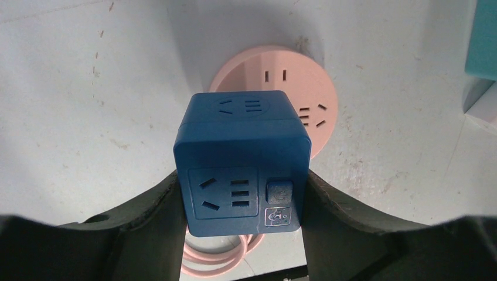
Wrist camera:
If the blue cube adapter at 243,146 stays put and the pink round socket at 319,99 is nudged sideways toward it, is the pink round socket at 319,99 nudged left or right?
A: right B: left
B

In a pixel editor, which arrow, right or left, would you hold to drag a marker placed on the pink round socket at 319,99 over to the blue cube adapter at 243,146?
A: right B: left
B

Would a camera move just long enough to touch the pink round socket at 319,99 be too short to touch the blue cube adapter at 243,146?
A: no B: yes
A

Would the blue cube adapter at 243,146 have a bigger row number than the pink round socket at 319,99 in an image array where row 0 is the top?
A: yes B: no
A

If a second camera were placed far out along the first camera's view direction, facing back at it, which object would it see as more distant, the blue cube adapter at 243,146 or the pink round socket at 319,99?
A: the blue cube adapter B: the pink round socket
A

